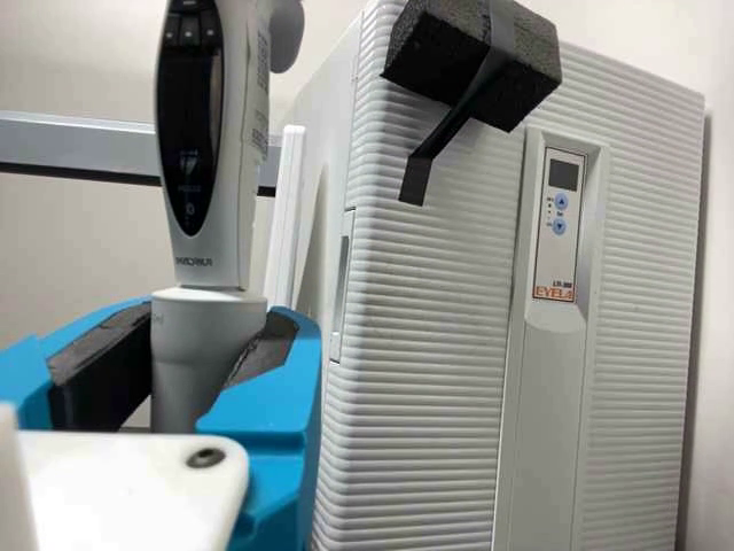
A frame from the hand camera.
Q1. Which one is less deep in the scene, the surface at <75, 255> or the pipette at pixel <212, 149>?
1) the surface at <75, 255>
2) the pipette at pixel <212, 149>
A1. 2) the pipette at pixel <212, 149>

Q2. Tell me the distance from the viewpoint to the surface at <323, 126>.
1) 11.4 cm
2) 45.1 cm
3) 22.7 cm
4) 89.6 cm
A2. 2) 45.1 cm

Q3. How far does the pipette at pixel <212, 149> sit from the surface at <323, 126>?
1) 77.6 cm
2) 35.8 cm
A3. 2) 35.8 cm

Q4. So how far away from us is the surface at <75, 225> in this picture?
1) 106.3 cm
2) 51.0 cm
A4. 1) 106.3 cm

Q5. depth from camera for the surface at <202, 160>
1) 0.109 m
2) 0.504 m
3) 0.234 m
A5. 1) 0.109 m

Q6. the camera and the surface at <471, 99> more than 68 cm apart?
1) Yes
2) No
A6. 2) No

